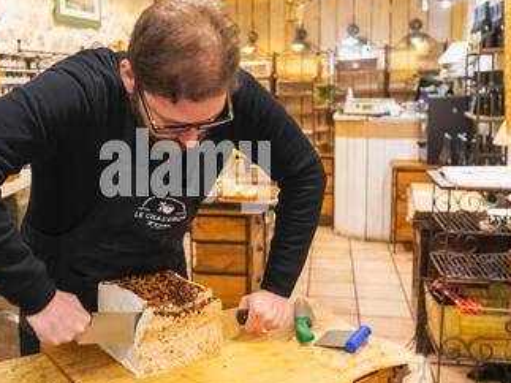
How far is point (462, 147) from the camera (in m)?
5.188
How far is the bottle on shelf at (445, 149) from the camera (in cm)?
550.8
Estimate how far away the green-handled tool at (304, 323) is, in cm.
162.6
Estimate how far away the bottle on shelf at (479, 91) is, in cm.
465.6
